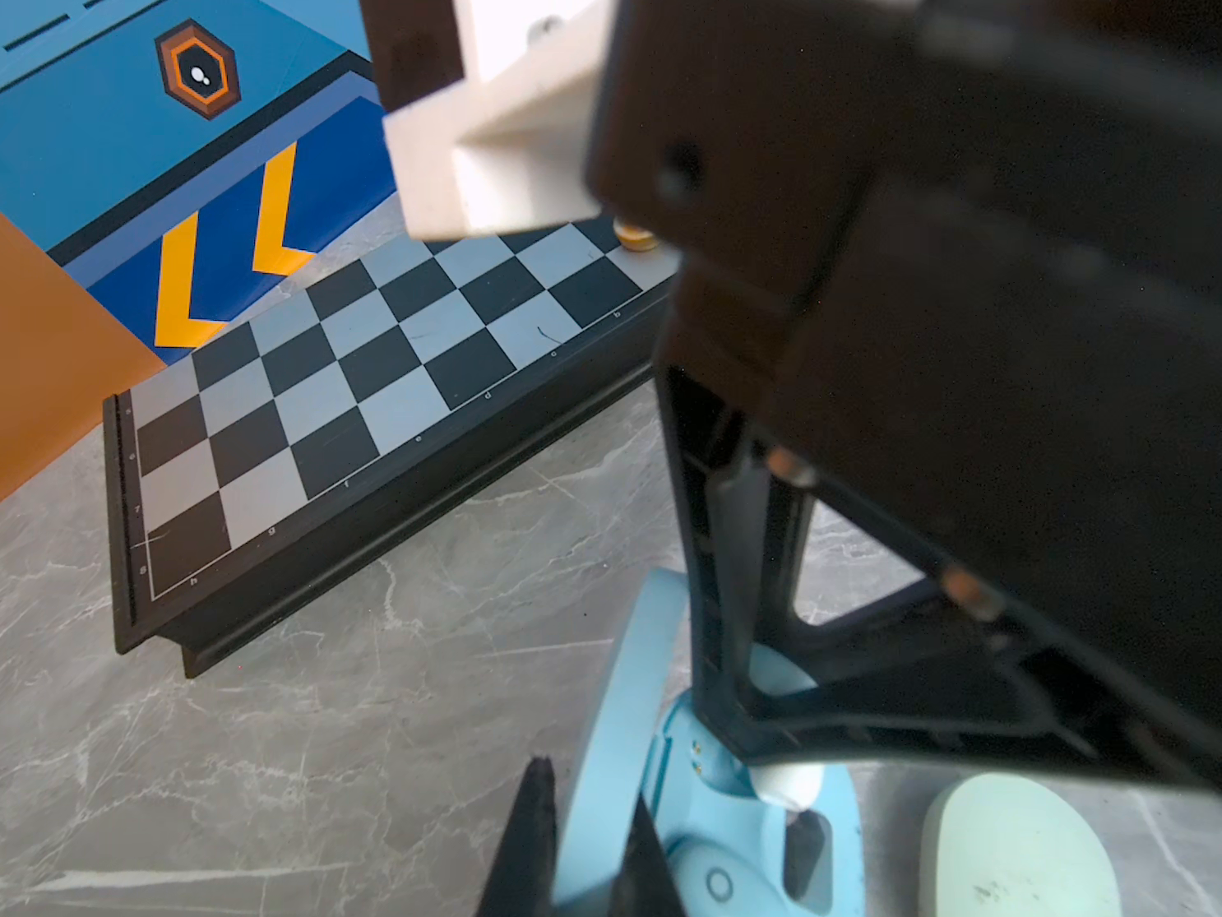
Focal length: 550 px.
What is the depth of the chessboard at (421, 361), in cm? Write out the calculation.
Actual span ≈ 27.7 cm
Edge pixels: (113, 563), (614, 235)
Span in the image = √((614 − 113)² + (563 − 235)²) = 599 px
Distance = focal length × actual span ÷ span in the image = 550 × 27.7 ÷ 599 = 25.4 cm
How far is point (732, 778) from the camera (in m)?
0.10
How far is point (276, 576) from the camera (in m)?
0.24
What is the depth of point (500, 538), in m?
0.26
